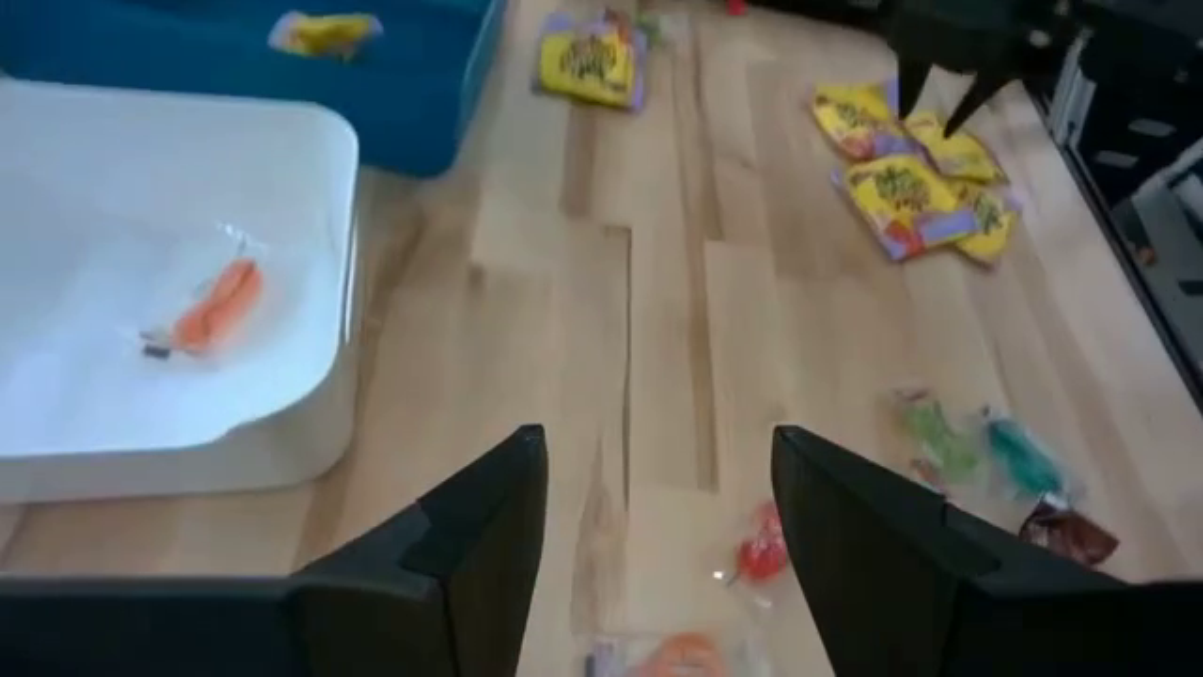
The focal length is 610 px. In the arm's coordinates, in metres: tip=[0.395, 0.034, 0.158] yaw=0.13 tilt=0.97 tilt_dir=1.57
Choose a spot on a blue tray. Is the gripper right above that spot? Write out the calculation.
Blue tray: pixel (173, 46)
Going straight down, the gripper lands at: (557, 621)
Offset right in the picture ≈ -0.201 m
Offset up in the picture ≈ 0.231 m
Picture right, in the arm's axes = (cos(yaw), sin(yaw)) = (cos(0.13), sin(0.13)) = (0.992, 0.130)
Picture up, in the arm's axes = (-sin(yaw), cos(yaw)) = (-0.130, 0.992)
Move = offset right · picture right + offset up · picture up = -0.201 · (0.992, 0.130) + 0.231 · (-0.130, 0.992) = (-0.229, 0.203) m
Target = tip + move = (0.395, 0.034) + (-0.229, 0.203) = (0.166, 0.237) m
Distance to move = √((-0.229)² + 0.203²) = 0.306 m
Lined up (within 0.02 m)? 0.306 ≥ 0.02, so no
